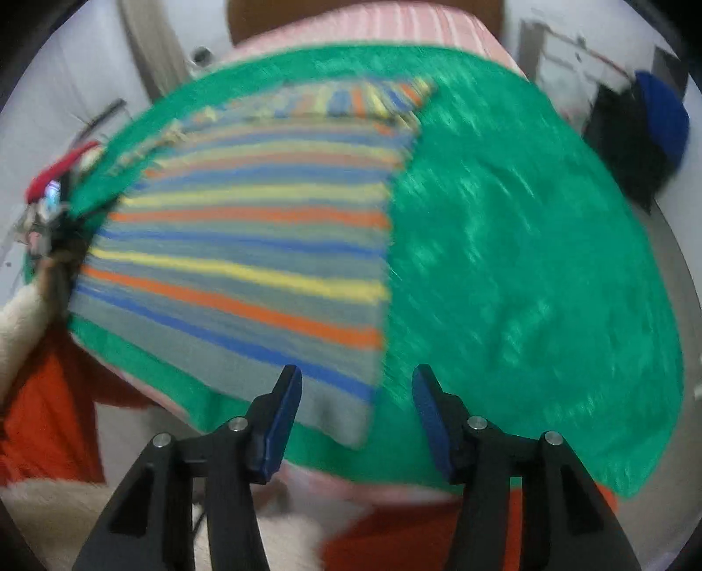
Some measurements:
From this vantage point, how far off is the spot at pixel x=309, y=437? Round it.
14 cm.

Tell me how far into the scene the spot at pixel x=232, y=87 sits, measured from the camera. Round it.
49 cm.

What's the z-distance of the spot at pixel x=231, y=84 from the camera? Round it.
52 cm.

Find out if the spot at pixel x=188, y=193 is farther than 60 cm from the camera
No.

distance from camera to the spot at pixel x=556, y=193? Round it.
18 cm.

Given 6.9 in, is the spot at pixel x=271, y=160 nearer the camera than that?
No.

